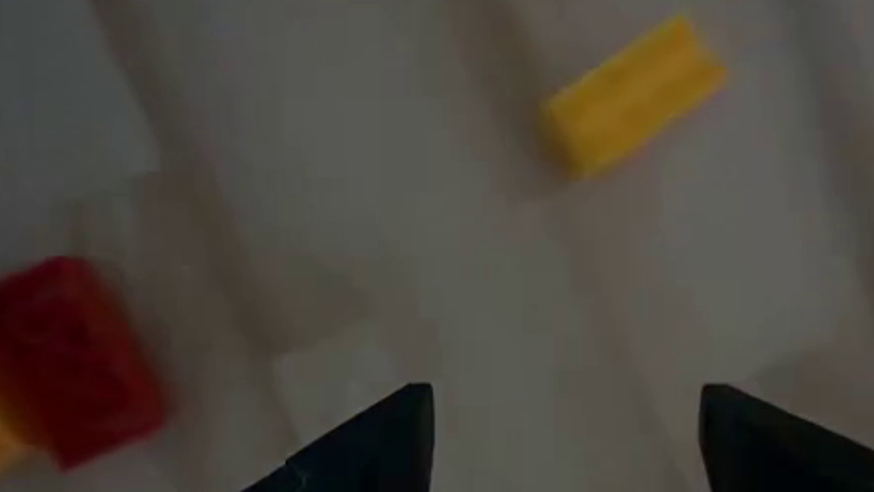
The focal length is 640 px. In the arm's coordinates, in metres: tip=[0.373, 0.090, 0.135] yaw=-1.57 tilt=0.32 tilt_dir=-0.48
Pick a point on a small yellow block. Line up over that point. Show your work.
Small yellow block: pixel (656, 79)
Spot straight below the gripper: (483, 317)
Gap right in the image: about 0.064 m
Gap up in the image: about 0.091 m
Image right, in the arm's axes = (cos(yaw), sin(yaw)) = (cos(-1.57), sin(-1.57)) = (0.001, -1.000)
Image up, in the arm's axes = (-sin(yaw), cos(yaw)) = (1.000, 0.001)
Move = gap right * image right + gap up * image up = 0.064 * (0.001, -1.000) + 0.091 * (1.000, 0.001) = (0.091, -0.064) m
Target = tip + move = (0.373, 0.090) + (0.091, -0.064) = (0.464, 0.026) m
Length of the move = sqrt(0.091^2 + (-0.064)^2) = 0.111 m
Lined up before the move (within 0.02 m)? 0.111 >= 0.02, so no
